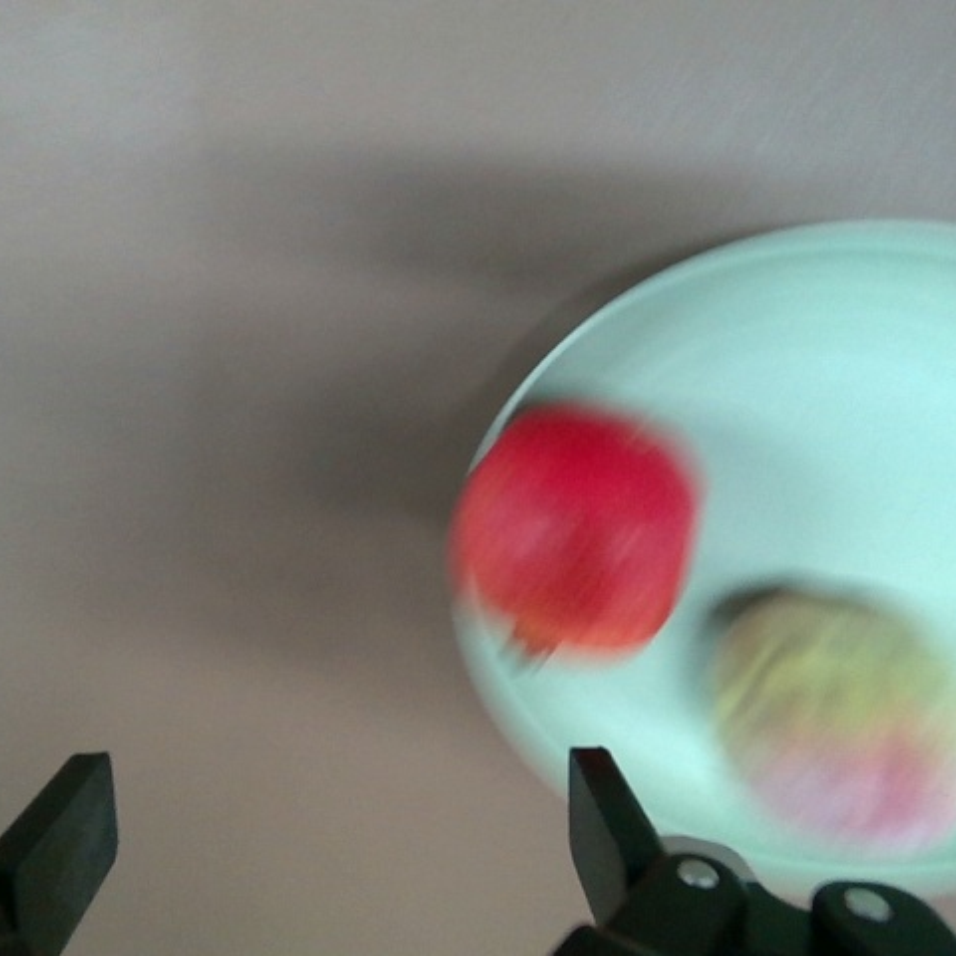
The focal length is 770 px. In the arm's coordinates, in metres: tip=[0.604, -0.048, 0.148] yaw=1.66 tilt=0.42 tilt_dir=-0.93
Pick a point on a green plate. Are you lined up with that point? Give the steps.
Green plate: at (837, 367)
Spot straight below the gripper: (498, 519)
Offset right in the picture ≈ 0.105 m
Offset up in the picture ≈ 0.065 m
Picture right, in the arm's axes = (cos(yaw), sin(yaw)) = (cos(1.66), sin(1.66)) = (-0.089, 0.996)
Picture up, in the arm's axes = (-sin(yaw), cos(yaw)) = (-0.996, -0.089)
Move = offset right × picture right + offset up × picture up = 0.105 × (-0.089, 0.996) + 0.065 × (-0.996, -0.089) = (-0.074, 0.099) m
New position = tip + move = (0.604, -0.048) + (-0.074, 0.099) = (0.530, 0.051) m
Length of the move = √((-0.074)² + 0.099²) = 0.124 m
Lined up (within 0.02 m)? 0.124 ≥ 0.02, so no
